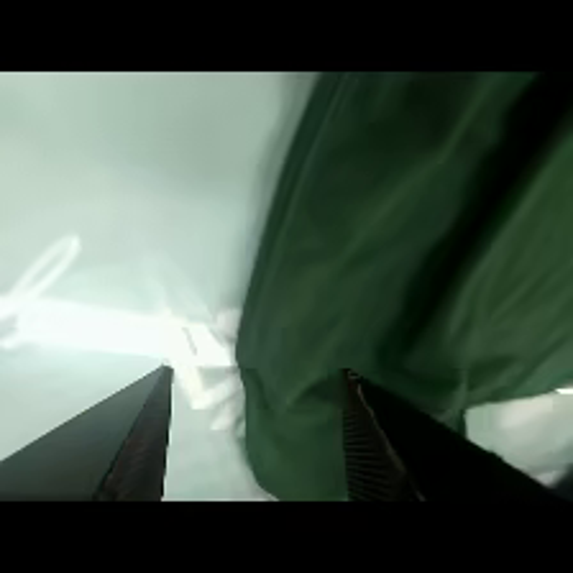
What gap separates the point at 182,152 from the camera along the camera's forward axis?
0.198m

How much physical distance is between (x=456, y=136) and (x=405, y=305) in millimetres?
94

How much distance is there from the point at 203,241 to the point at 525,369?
0.311 m

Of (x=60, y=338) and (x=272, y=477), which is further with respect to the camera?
(x=272, y=477)

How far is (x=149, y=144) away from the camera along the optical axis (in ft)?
0.626

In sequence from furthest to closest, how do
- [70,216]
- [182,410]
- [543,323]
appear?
1. [543,323]
2. [182,410]
3. [70,216]

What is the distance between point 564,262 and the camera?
0.380 metres

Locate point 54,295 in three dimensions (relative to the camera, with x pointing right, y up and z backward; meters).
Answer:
(-0.070, 0.000, -0.204)

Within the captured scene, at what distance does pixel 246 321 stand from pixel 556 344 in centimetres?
28.4

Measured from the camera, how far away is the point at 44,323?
20.7cm

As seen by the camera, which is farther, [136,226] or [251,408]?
[251,408]

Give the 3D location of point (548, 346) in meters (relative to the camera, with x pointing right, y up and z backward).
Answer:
(0.201, -0.036, -0.438)

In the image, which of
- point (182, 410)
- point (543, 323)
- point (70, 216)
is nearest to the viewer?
point (70, 216)

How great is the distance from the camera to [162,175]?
0.199 metres

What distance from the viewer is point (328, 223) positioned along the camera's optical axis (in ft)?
0.824

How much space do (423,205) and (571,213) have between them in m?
0.123

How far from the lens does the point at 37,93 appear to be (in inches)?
6.58

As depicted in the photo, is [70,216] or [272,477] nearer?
[70,216]

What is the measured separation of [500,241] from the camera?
1.057 ft

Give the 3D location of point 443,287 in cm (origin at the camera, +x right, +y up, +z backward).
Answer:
(9.3, 0.5, -32.5)

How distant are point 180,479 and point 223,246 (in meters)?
0.132

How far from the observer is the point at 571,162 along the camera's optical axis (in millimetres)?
318

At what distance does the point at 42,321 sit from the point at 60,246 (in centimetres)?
2.9
